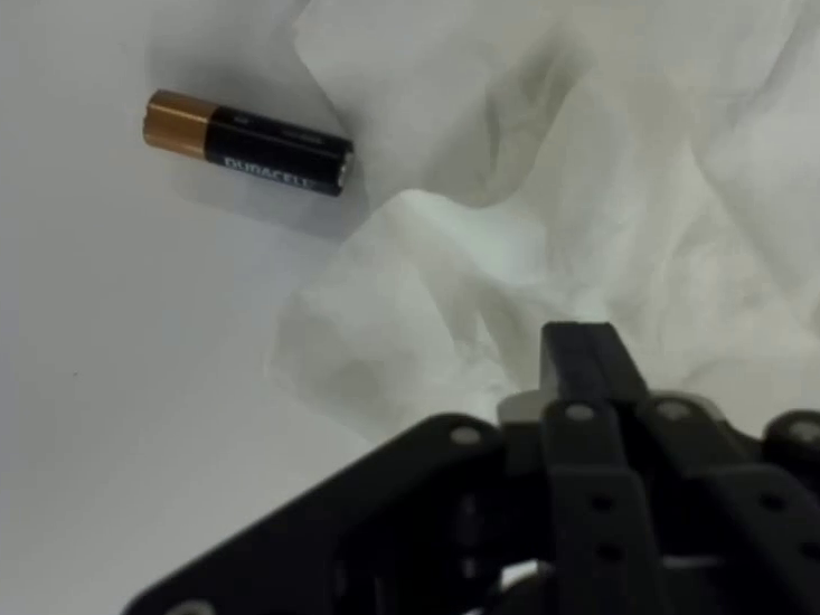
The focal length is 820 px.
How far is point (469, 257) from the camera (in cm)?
18.8
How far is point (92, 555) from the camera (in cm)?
24.0
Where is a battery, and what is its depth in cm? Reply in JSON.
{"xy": [251, 143], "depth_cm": 18.3}
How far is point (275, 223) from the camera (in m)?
0.203
